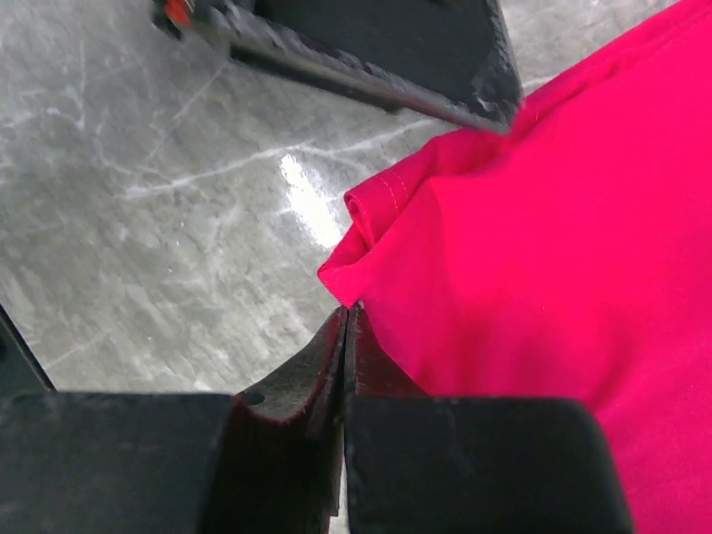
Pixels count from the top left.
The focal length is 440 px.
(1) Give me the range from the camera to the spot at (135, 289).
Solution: Looking through the camera, the spot at (135, 289) is about 0.250 metres away.
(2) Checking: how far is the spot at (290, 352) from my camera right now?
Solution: Relative to the camera, the spot at (290, 352) sits at a depth of 0.237 metres.
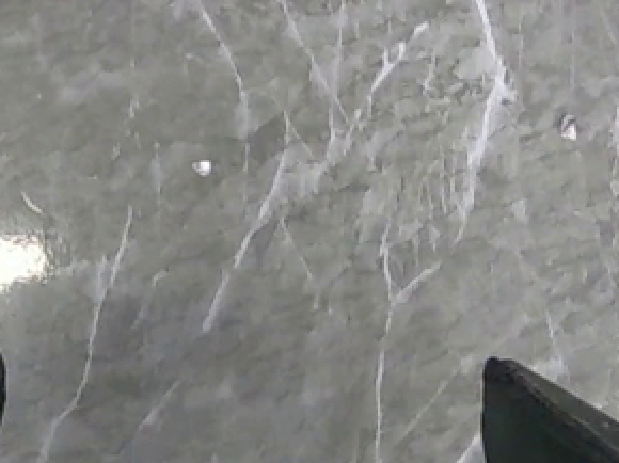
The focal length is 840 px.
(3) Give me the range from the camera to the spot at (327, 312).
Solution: Looking through the camera, the spot at (327, 312) is about 0.356 metres away.
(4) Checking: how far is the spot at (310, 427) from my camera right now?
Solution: Relative to the camera, the spot at (310, 427) sits at a depth of 0.349 metres.
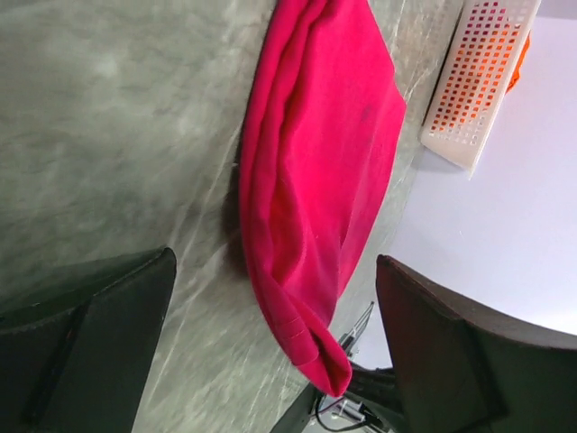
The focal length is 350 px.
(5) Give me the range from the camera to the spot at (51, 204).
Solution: Looking through the camera, the spot at (51, 204) is about 0.100 metres away.
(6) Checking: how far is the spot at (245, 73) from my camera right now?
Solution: Relative to the camera, the spot at (245, 73) sits at a depth of 0.155 metres.
